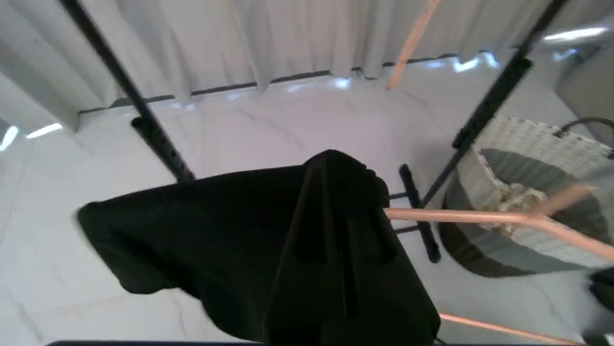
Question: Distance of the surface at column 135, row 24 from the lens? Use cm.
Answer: 115.4 centimetres

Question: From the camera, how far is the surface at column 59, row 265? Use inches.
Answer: 45.5 inches

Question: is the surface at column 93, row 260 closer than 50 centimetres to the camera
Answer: no

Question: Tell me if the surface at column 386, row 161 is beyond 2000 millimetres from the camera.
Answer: no

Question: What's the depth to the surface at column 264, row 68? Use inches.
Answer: 57.5 inches

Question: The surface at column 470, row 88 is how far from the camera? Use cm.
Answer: 154.1 centimetres

